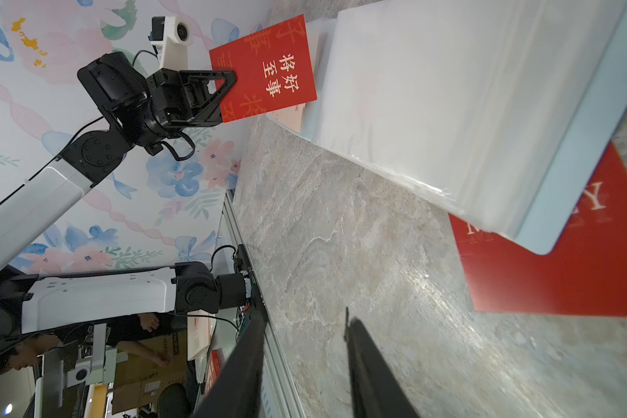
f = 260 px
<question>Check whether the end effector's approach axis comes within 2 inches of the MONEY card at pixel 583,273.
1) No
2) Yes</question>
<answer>1</answer>
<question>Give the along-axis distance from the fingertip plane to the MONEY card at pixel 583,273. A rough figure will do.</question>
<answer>2 inches</answer>
